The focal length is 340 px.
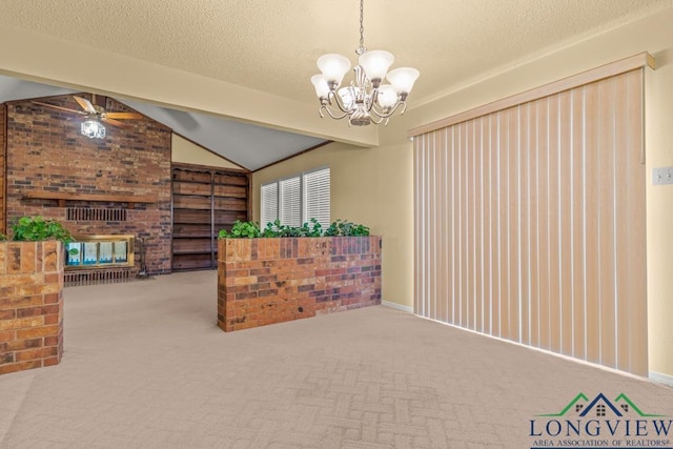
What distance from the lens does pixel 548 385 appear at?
218 centimetres

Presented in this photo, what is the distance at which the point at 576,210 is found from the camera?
8.55 ft

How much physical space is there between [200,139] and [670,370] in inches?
309

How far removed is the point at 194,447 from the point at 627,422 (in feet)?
7.23

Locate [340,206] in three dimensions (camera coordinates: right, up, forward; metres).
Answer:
(0.06, 0.28, 5.30)

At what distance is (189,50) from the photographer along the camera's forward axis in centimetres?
279

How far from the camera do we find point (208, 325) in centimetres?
345

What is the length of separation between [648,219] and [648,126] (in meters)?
0.63

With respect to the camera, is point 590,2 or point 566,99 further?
point 566,99

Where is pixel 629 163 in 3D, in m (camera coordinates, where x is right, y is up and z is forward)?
(2.02, 0.42, 2.33)

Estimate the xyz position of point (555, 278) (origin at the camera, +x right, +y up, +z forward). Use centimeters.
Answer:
(177, -43, 273)

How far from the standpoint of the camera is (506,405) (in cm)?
193

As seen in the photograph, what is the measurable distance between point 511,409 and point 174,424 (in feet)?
5.94

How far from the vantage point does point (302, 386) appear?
2125mm

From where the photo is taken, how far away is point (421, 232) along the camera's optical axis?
12.8 ft

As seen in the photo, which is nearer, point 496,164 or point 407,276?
point 496,164

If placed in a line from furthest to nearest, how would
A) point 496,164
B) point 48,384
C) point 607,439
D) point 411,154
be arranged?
point 411,154 > point 496,164 > point 48,384 > point 607,439

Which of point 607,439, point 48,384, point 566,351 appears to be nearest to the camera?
point 607,439

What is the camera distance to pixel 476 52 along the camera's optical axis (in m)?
2.81

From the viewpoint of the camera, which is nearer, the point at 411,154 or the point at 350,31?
the point at 350,31

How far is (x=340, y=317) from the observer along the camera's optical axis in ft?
12.5

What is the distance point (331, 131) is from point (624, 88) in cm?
278

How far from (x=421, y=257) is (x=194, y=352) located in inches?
99.3
